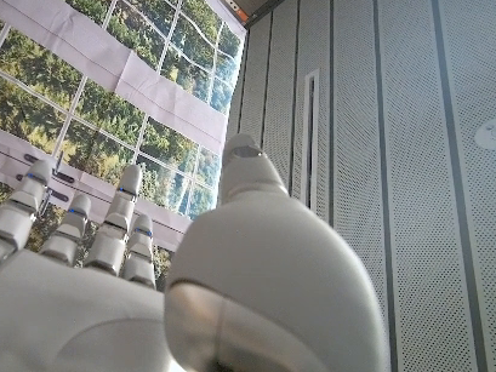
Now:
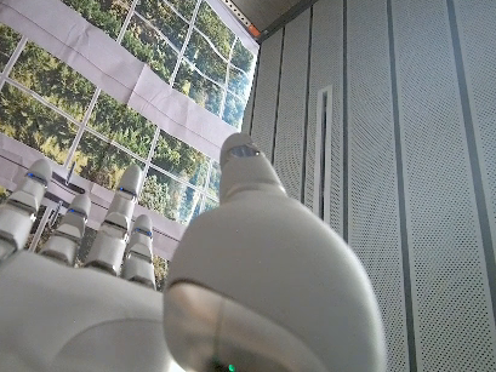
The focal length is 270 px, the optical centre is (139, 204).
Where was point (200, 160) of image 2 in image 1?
[189, 147]
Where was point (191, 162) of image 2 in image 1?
[179, 149]
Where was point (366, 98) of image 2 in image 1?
[352, 82]
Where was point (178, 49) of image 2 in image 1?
[165, 34]
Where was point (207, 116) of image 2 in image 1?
[196, 103]
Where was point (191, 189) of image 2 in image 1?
[180, 176]
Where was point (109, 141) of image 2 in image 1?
[97, 129]
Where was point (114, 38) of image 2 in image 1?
[99, 24]
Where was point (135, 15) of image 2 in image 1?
[120, 0]
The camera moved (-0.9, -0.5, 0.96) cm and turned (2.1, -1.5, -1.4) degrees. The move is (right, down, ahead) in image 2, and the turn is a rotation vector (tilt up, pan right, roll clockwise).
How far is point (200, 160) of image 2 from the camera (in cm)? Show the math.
Same point in image 1: (189, 147)
Lens distortion: small
With the camera's turn undone = (189, 147) rotated by (-2.1, 1.5, 1.4) degrees = (197, 158)
Parallax in x = 197 - 200 = -3 px, too small to triangulate
Depth by eye: about 83.0 cm
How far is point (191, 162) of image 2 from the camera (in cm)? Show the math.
Same point in image 1: (179, 149)
Lens distortion: small
With the camera's turn undone = (179, 149) rotated by (-2.1, 1.5, 1.4) degrees = (187, 160)
Parallax in x = 187 - 191 = -4 px, too small to triangulate
Depth by eye: about 81.3 cm
